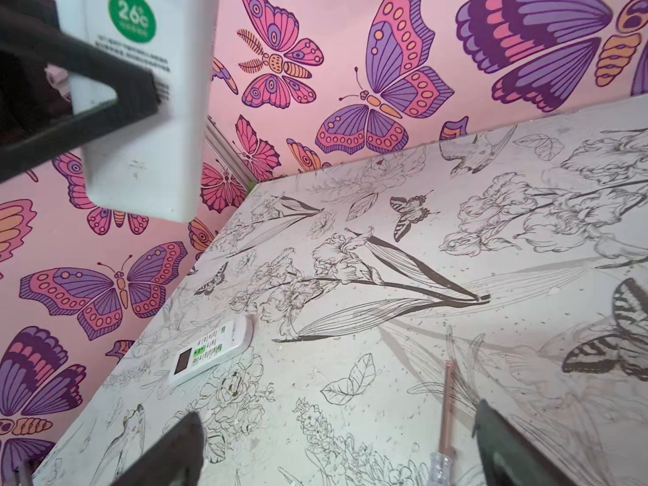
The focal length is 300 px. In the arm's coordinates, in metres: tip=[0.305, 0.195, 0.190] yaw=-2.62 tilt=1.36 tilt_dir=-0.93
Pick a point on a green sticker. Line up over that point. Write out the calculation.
Green sticker: at (132, 18)
Going straight down, the gripper lands: below the image
Offset right in the image ≈ -0.022 m
Offset up in the image ≈ 0.103 m
Image right, in the arm's axes = (cos(yaw), sin(yaw)) = (cos(-2.62), sin(-2.62)) = (-0.867, -0.498)
Image up, in the arm's axes = (-sin(yaw), cos(yaw)) = (0.498, -0.867)
Move = offset right × image right + offset up × image up = -0.022 × (-0.867, -0.498) + 0.103 × (0.498, -0.867) = (0.070, -0.078) m
New position = tip + move = (0.305, 0.195) + (0.070, -0.078) = (0.375, 0.117) m
Length of the move = √(0.070² + (-0.078)²) = 0.105 m
Lined up before moving (within 0.02 m)? 0.105 ≥ 0.02, so no
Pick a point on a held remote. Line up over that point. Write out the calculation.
Held remote: at (137, 151)
Going straight down, the gripper lands: below the image
Offset right in the image ≈ -0.060 m
Offset up in the image ≈ 0.100 m
Image right, in the arm's axes = (cos(yaw), sin(yaw)) = (cos(-2.62), sin(-2.62)) = (-0.867, -0.498)
Image up, in the arm's axes = (-sin(yaw), cos(yaw)) = (0.498, -0.867)
Move = offset right × image right + offset up × image up = -0.060 × (-0.867, -0.498) + 0.100 × (0.498, -0.867) = (0.102, -0.057) m
New position = tip + move = (0.305, 0.195) + (0.102, -0.057) = (0.407, 0.138) m
Length of the move = √(0.102² + (-0.057)²) = 0.117 m
Lined up before moving (within 0.02 m)? 0.117 ≥ 0.02, so no
